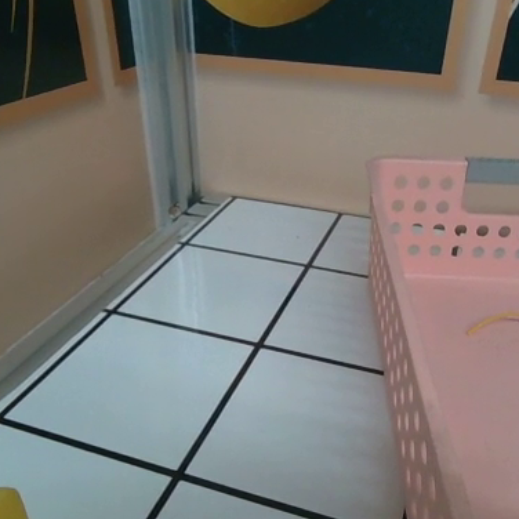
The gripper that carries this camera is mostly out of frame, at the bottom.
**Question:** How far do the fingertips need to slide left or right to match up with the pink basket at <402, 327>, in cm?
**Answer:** 4.1 centimeters right.

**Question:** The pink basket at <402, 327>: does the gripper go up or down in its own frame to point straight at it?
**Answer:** Down.

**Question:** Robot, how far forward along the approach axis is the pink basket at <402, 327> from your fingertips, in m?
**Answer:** 0.115 meters.

